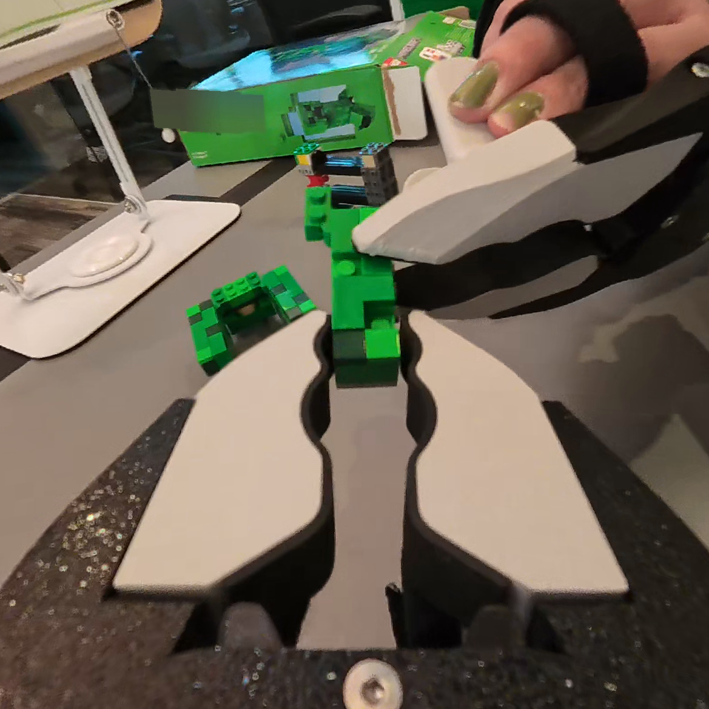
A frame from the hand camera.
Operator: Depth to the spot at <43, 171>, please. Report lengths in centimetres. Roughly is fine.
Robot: 347 cm.
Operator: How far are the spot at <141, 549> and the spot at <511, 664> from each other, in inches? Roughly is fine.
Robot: 2 in.
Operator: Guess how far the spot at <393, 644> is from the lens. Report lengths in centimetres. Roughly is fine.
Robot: 17 cm.
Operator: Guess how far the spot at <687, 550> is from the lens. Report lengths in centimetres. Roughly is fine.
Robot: 7 cm.
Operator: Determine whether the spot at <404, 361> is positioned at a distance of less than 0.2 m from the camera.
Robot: Yes.
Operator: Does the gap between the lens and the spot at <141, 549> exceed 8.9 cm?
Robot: No.
